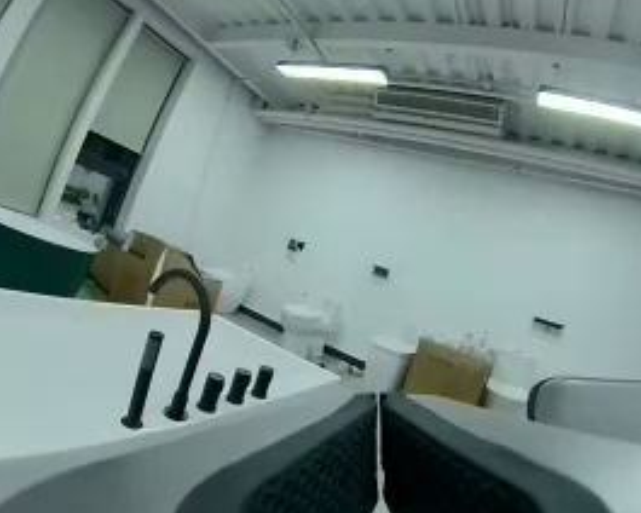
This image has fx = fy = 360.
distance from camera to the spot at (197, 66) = 12 ft
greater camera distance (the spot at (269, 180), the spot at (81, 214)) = the spot at (269, 180)
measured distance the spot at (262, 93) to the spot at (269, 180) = 4 ft
